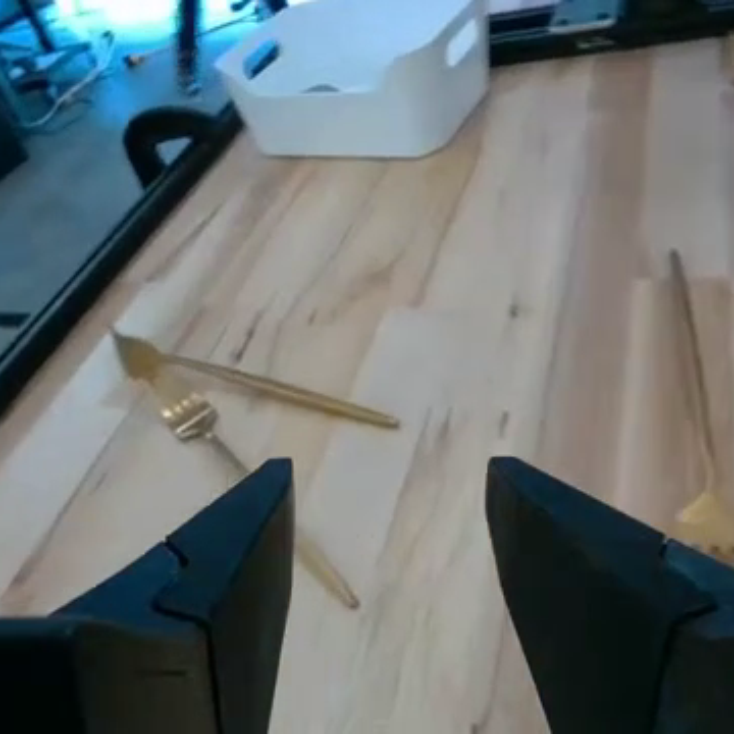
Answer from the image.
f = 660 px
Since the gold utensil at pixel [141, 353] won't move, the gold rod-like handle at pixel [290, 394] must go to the left in the image to meet it.
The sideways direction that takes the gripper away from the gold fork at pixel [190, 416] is right.
